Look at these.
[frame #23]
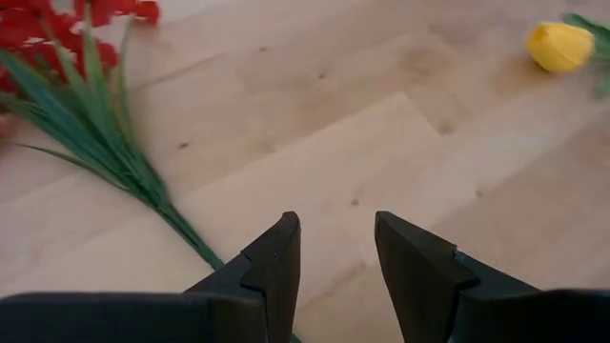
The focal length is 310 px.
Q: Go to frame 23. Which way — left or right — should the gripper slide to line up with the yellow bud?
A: Right.
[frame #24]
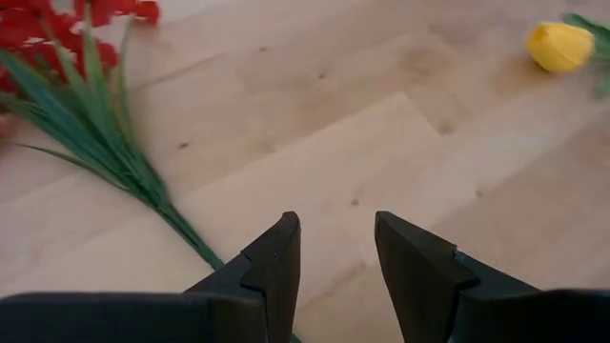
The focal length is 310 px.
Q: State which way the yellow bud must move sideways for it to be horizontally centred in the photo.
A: Left.
